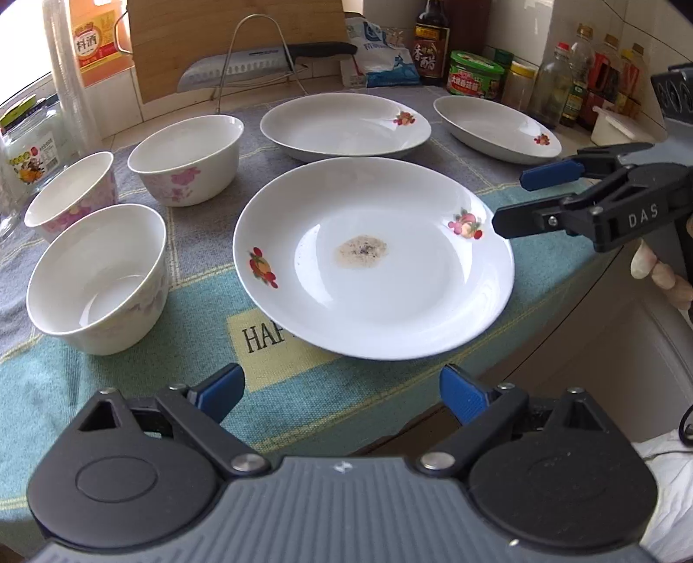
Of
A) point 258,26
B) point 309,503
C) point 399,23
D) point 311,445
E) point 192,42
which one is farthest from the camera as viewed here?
point 399,23

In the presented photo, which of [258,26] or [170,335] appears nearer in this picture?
[170,335]

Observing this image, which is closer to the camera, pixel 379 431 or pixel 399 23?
pixel 379 431

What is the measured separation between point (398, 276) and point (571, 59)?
62.2 centimetres

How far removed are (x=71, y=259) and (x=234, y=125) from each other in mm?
185

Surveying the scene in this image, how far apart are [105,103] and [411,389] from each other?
0.595 m

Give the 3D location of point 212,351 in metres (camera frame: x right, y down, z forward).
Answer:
(-0.077, 0.036, 0.178)

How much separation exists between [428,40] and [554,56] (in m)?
0.234

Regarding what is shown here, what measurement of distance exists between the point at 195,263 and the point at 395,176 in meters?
0.172

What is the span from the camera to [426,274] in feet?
0.695

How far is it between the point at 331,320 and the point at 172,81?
428 mm

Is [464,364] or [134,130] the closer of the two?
[464,364]

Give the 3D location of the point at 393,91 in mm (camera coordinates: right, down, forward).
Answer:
(86, -335, 464)

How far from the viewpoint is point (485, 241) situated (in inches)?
8.30

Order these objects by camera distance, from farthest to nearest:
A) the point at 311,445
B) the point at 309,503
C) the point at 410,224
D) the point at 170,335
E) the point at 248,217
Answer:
the point at 410,224 > the point at 248,217 > the point at 170,335 > the point at 311,445 > the point at 309,503

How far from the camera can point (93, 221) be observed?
17.7 cm

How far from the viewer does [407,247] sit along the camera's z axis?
0.227 m

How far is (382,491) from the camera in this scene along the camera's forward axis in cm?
5.0

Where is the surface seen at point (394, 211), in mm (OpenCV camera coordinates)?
(41, -64, 250)

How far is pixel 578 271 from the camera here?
232mm

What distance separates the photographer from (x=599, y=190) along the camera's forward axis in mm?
117

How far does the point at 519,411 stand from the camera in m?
0.075

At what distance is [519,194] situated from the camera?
291 millimetres
